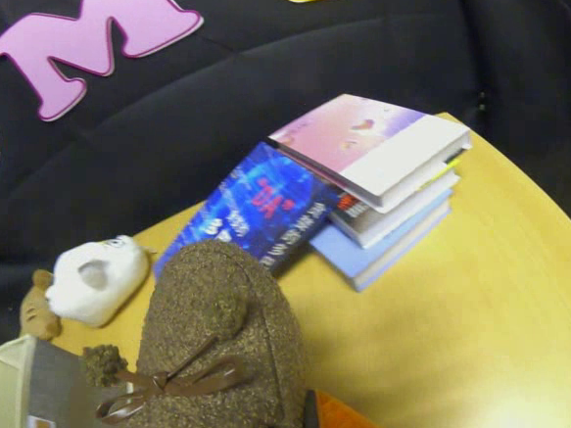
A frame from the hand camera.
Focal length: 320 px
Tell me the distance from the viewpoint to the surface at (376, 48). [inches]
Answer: Around 22.9 in.
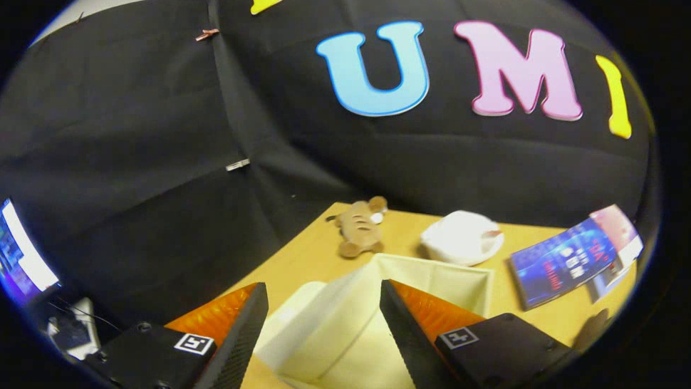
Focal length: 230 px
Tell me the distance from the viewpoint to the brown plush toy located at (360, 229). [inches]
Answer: Around 25.3 in.
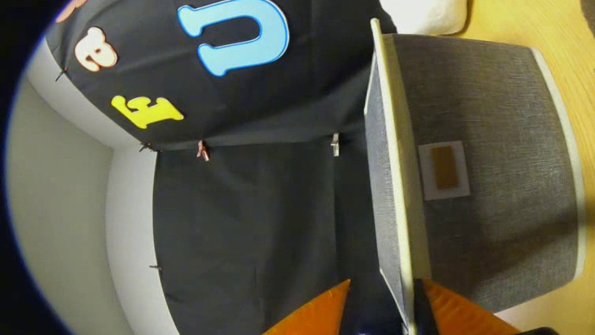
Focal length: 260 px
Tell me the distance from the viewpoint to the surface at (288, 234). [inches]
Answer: Around 43.1 in.
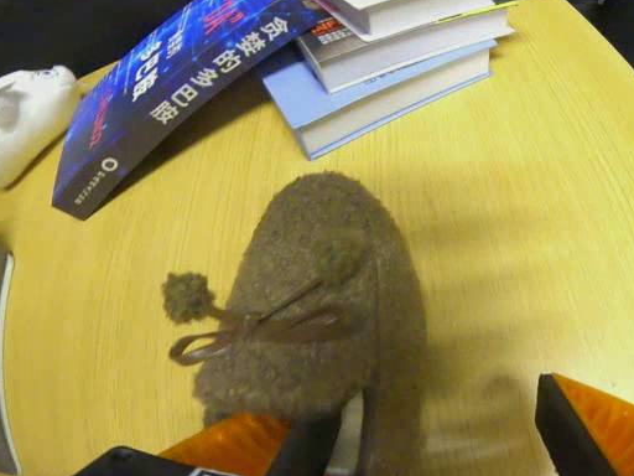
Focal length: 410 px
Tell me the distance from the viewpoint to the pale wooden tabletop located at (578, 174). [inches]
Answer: Around 8.3 in.
